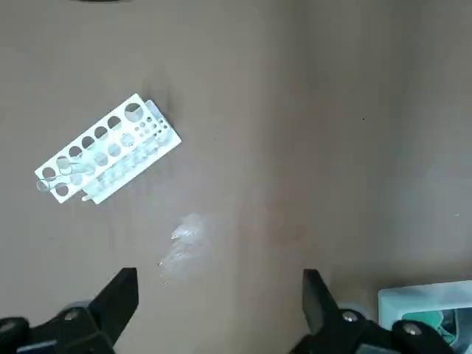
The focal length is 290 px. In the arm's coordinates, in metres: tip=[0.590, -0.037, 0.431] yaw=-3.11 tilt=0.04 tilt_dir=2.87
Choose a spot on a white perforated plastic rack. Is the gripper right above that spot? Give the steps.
White perforated plastic rack: pixel (133, 136)
Where the gripper would land: (229, 176)
Offset right in the image ≈ -0.155 m
Offset up in the image ≈ 0.082 m
Image right, in the arm's axes = (cos(yaw), sin(yaw)) = (cos(-3.11), sin(-3.11)) = (-1.000, -0.032)
Image up, in the arm's axes = (-sin(yaw), cos(yaw)) = (0.032, -1.000)
Move = offset right · image right + offset up · image up = -0.155 · (-1.000, -0.032) + 0.082 · (0.032, -1.000) = (0.158, -0.077) m
Goal = tip + move = (0.590, -0.037) + (0.158, -0.077) = (0.748, -0.114) m
Length of the move = √(0.158² + (-0.077)²) = 0.176 m
Lined up (within 0.02 m)? 0.176 ≥ 0.02, so no
